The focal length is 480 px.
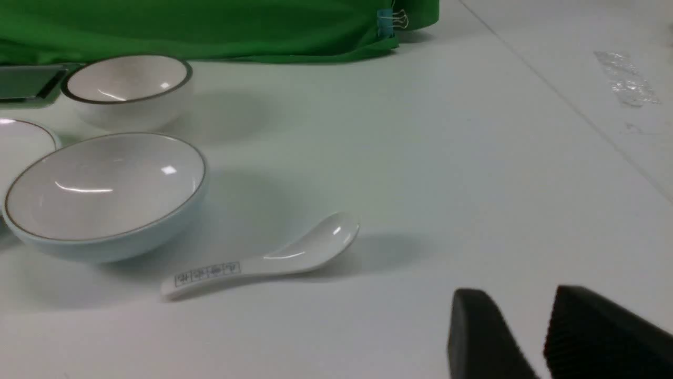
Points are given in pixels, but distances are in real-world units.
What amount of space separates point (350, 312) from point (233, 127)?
10.26 inches

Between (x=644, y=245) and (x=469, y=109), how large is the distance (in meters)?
0.23

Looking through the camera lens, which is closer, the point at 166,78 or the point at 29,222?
the point at 29,222

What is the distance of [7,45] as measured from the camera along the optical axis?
57.7 cm

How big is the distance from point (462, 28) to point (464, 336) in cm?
73.0

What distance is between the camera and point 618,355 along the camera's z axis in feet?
0.28

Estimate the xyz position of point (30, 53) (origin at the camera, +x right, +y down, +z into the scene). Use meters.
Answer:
(-0.387, -0.178, 0.586)

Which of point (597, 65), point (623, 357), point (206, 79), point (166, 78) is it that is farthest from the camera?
point (597, 65)

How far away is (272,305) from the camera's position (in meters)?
0.30

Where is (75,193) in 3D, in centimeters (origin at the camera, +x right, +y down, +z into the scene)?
(-20.8, -0.3, 36.9)

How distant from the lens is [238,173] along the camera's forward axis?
1.356 feet

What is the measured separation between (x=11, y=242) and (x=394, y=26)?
0.50m

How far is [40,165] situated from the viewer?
1.118ft

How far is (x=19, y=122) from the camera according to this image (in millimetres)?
437

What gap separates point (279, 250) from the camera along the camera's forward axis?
1.074 ft

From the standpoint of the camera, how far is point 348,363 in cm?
26.6
